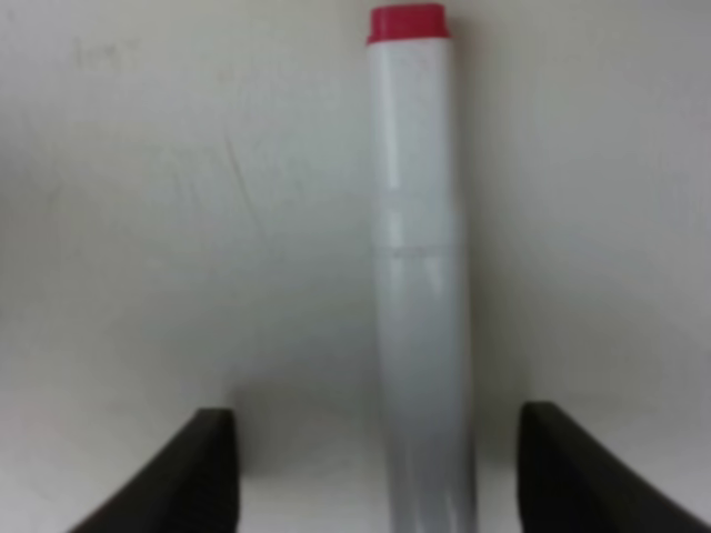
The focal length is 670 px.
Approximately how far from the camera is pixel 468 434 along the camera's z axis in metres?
0.123

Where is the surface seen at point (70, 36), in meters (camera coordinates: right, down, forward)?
(-0.049, -0.040, 0.116)

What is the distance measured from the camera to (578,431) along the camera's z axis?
0.112 metres

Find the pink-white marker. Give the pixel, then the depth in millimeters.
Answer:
[420, 268], 115 millimeters

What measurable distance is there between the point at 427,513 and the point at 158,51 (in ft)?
0.311

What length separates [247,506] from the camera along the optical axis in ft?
0.440

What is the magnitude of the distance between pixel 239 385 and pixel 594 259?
7.2 centimetres

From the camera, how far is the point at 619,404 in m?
0.132

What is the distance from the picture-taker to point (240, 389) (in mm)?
129

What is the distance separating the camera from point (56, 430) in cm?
13.0

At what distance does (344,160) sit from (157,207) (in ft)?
0.115

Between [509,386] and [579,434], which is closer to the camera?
[579,434]

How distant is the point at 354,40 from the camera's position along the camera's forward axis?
0.118 m

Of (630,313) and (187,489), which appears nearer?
(187,489)

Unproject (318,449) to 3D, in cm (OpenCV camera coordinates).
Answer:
(-0.7, 3.5, 13.2)

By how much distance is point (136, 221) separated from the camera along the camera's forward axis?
0.123m
